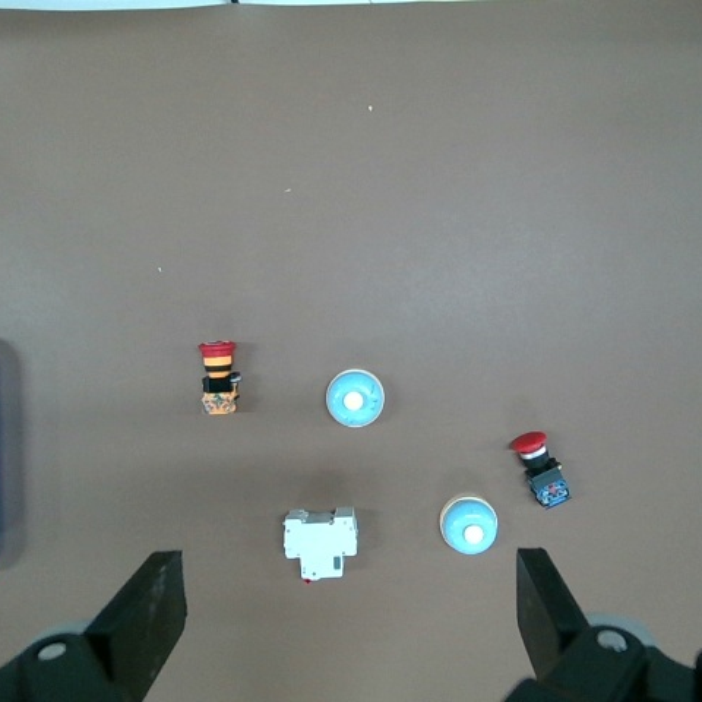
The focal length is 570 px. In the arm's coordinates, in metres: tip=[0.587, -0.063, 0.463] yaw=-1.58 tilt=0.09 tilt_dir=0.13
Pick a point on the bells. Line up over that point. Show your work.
Bells: pixel (353, 398)
Where the gripper would land: (378, 398)
Offset right in the picture ≈ -0.026 m
Offset up in the picture ≈ 0.002 m
Picture right, in the arm's axes = (cos(yaw), sin(yaw)) = (cos(-1.58), sin(-1.58)) = (-0.009, -1.000)
Picture up, in the arm's axes = (-sin(yaw), cos(yaw)) = (1.000, -0.009)
Move = offset right × picture right + offset up × picture up = -0.026 × (-0.009, -1.000) + 0.002 × (1.000, -0.009) = (0.002, 0.026) m
New position = tip + move = (0.587, -0.063) + (0.002, 0.026) = (0.589, -0.037) m
Length of the move = √(0.002² + 0.026²) = 0.026 m
Lined up to begin with (within 0.02 m)? 0.026 ≥ 0.02, so no
